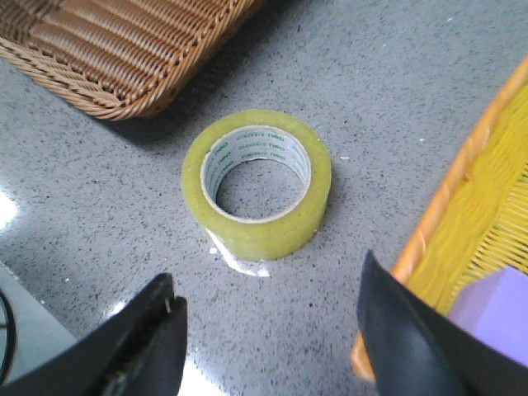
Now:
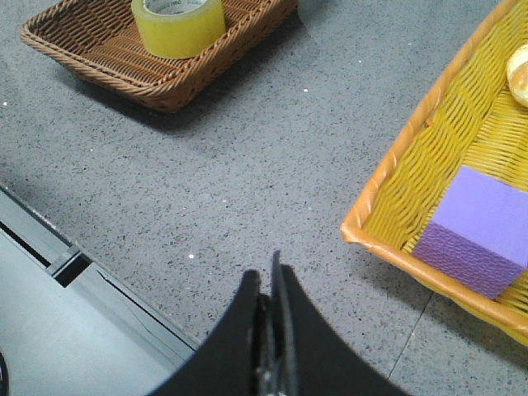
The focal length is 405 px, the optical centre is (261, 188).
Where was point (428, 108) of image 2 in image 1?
[470, 157]
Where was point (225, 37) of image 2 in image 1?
[212, 27]
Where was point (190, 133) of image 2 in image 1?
[171, 149]
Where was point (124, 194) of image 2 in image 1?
[95, 235]
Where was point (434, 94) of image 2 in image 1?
[479, 135]
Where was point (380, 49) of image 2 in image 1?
[409, 25]
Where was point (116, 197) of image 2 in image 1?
[86, 240]
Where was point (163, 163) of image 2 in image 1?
[140, 193]
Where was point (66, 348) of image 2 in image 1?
hidden
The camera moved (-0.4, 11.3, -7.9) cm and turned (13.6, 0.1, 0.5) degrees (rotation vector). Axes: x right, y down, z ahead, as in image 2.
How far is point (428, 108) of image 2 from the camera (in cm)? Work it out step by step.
Same point in image 1: (470, 157)
Lens distortion: small
Without the rotation = (470, 157) rotated by (-13.6, -0.1, -0.5) degrees = (471, 252)
Disparity in y = 252 - 108 = 144 px
Pixels from centre = 252 - 188 = 64 px
Depth = (focal length * move down - pixels from centre * move ahead) / disparity = (405 * 11.3 - 64 * (-7.9)) / 144 = (4576.5 - (-505.6)) / 144 = 5082.1 / 144 = 35.3 cm
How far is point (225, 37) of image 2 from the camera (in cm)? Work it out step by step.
Same point in image 1: (212, 27)
Lens distortion: small
Without the rotation = (212, 27) rotated by (-13.6, -0.1, -0.5) degrees = (213, 131)
Disparity in y = 131 - 37 = 94 px
Pixels from centre = 131 - 188 = -57 px
Depth = (focal length * move down - pixels from centre * move ahead) / disparity = (405 * 11.3 - (-57) * (-7.9)) / 94 = (4576.5 - 450.3) / 94 = 4126.2 / 94 = 43.9 cm
